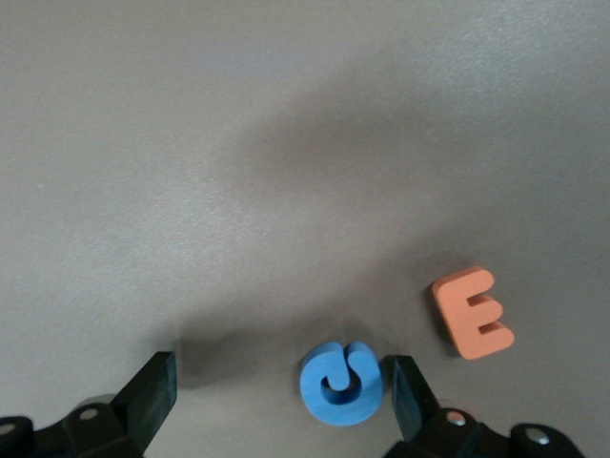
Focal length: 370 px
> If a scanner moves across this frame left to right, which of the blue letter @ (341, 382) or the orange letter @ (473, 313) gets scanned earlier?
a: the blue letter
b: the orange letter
a
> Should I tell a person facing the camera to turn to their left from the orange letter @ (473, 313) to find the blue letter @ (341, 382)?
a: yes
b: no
b
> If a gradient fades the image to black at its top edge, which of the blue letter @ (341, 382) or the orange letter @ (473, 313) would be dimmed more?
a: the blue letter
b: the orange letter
b
